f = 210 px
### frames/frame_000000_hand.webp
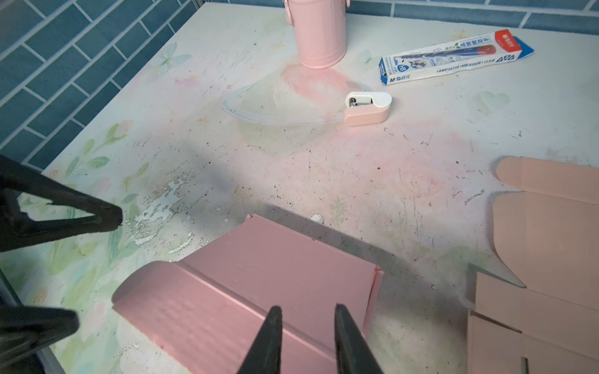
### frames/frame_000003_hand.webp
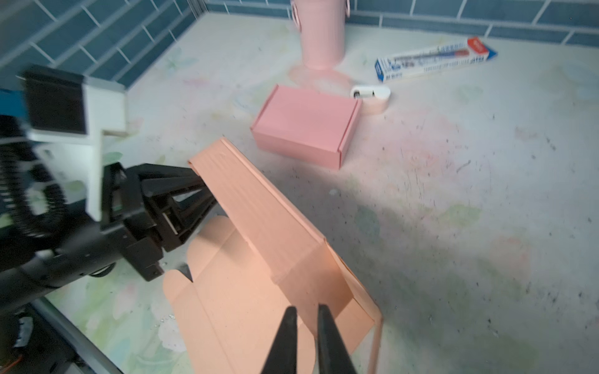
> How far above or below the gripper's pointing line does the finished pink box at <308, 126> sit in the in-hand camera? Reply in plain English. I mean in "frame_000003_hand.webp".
Seen from the wrist camera, the finished pink box at <308, 126> sits off the gripper axis vertically, at 1.2 in up.
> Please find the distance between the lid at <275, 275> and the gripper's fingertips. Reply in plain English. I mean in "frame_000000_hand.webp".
The lid at <275, 275> lies roughly 3.3 in from the fingertips.
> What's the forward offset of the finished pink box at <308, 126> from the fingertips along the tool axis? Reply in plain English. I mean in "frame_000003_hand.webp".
Along the gripper's pointing direction, the finished pink box at <308, 126> lies ahead of the fingertips by 10.7 in.
